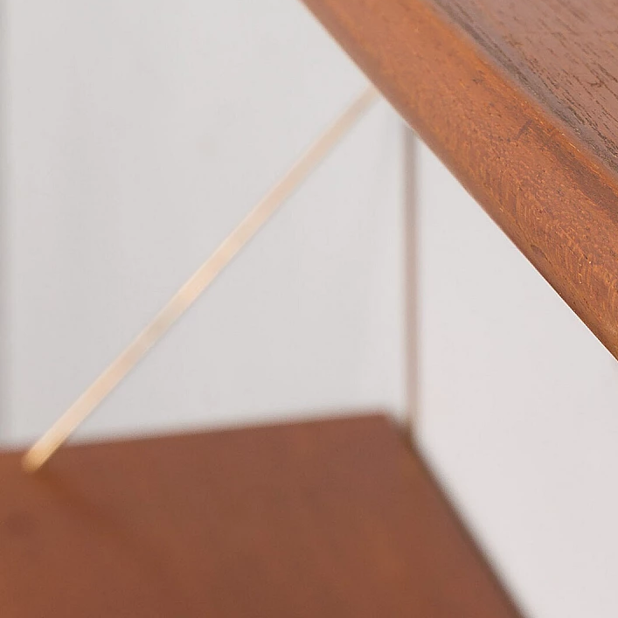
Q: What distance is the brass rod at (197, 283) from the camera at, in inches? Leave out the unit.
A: 49.1
